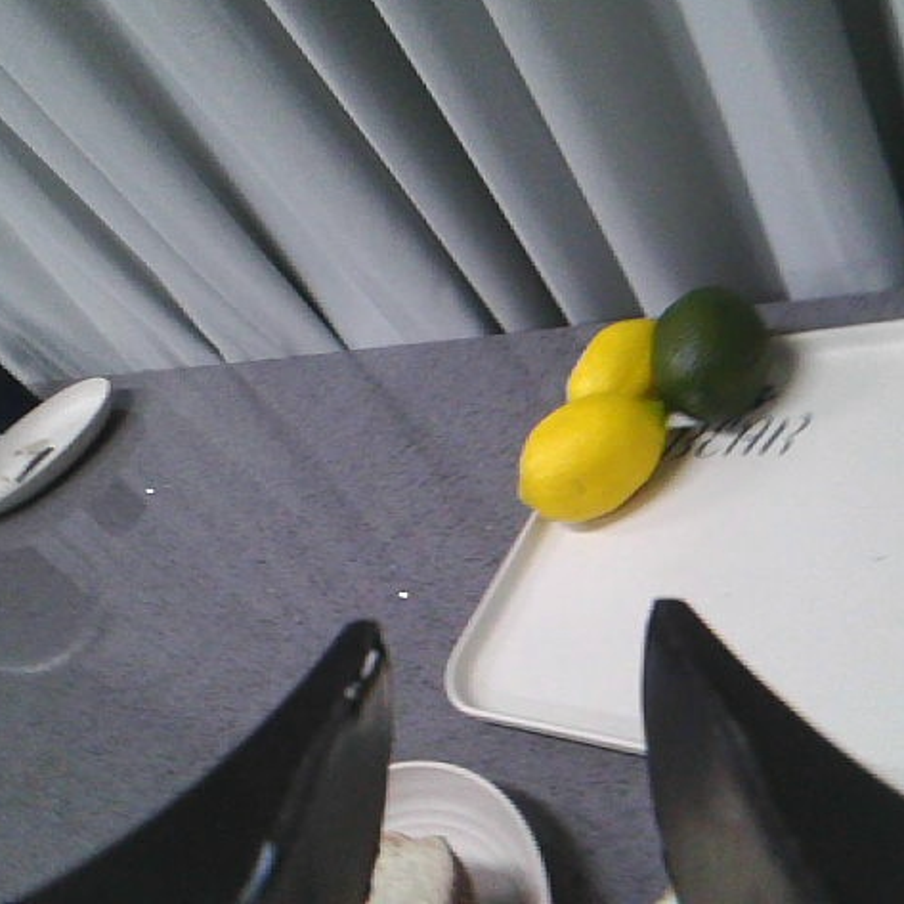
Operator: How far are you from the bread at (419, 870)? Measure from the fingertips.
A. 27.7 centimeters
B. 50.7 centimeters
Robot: A
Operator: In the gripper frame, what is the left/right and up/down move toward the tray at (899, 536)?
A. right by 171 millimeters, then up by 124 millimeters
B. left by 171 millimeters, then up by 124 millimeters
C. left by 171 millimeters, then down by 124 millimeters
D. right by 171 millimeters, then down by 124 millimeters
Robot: D
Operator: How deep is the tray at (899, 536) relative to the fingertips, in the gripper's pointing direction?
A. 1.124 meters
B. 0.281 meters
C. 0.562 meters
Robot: B
